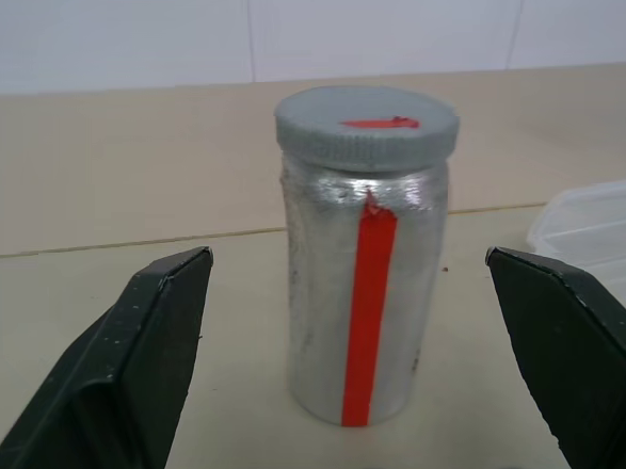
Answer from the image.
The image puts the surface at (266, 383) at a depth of 15.6 cm.
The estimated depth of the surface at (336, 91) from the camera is 9.4 cm.
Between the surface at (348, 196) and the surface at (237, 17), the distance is 58.8 cm.
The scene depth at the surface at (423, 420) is 14.0 cm.
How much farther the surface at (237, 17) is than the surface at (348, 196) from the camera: 49.2 cm.
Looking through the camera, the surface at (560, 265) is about 8.1 cm away.
